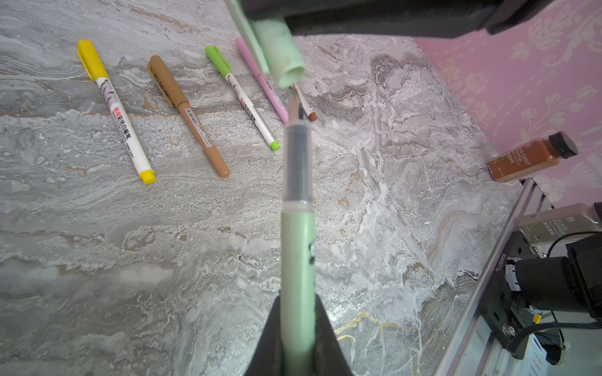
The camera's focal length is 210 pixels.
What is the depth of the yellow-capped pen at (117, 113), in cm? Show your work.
Actual span ≈ 14.4 cm
Endpoints: (80, 40), (152, 182)
Span in the image = √((152 - 80)² + (182 - 40)²) = 159 px
Depth = focal length · actual span / span in the image = 210 · 14.4 / 159 = 19.0 cm
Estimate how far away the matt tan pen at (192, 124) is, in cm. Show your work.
Actual span ≈ 13.8 cm
Endpoints: (150, 58), (226, 177)
Span in the image = √((226 - 150)² + (177 - 58)²) = 141 px
Depth = focal length · actual span / span in the image = 210 · 13.8 / 141 = 20.6 cm
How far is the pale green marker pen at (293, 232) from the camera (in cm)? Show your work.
Actual span ≈ 1.1 cm
Endpoints: (281, 232), (315, 232)
Span in the image = 315 - 281 = 34 px
Depth = focal length · actual span / span in the image = 210 · 1.1 / 34 = 6.8 cm
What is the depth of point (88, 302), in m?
0.14
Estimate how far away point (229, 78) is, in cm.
24.4
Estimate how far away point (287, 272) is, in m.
0.07
